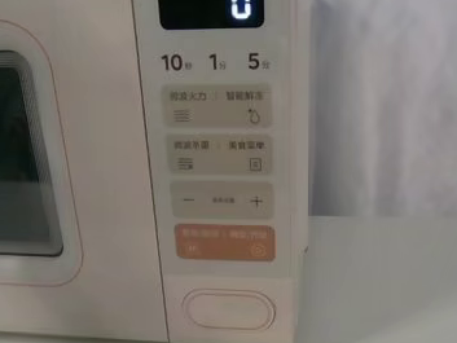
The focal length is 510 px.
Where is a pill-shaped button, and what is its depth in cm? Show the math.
Position in the image: (228, 311)
Edges: (183, 307), (274, 311)
Size in pixels = sqrt((274 - 183)^2 + (311 - 307)^2) = 91 px
Physical size: about 5.7 cm
Distance from the camera = focal length * physical size / size in pixels = 510 * 5.7 / 91 = 31.9 cm
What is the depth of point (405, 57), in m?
0.56
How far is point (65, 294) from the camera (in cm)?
32.8
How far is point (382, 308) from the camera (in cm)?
38.5
